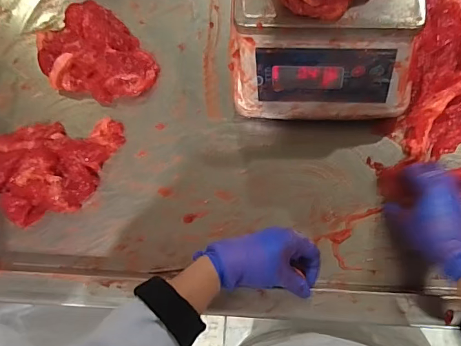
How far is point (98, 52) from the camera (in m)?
0.567
